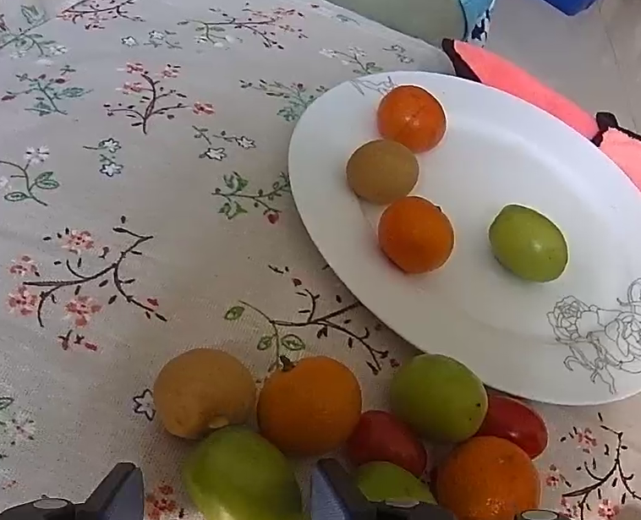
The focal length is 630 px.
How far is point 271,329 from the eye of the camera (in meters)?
0.22

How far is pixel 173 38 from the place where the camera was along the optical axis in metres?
0.34

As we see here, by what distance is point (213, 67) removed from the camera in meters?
0.33

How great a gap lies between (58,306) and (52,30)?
7.94 inches

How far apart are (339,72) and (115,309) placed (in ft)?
0.73

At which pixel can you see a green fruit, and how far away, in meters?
(243, 495), 0.156 meters

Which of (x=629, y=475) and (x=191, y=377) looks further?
(x=629, y=475)

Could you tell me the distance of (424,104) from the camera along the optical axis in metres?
0.29

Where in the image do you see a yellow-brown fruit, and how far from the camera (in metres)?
(204,392), 0.173 metres

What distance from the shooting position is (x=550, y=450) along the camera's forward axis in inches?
8.58

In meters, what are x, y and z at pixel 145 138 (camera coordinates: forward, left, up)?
(0.270, 0.076, 0.055)

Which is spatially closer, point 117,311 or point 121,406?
point 121,406

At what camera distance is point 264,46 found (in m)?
0.36

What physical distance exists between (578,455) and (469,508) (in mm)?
71

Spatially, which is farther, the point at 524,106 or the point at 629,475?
the point at 524,106

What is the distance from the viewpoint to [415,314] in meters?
0.23

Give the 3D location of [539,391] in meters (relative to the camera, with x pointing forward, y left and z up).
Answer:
(0.220, -0.081, -0.046)

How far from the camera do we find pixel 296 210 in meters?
0.27

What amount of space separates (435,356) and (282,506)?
0.07 m
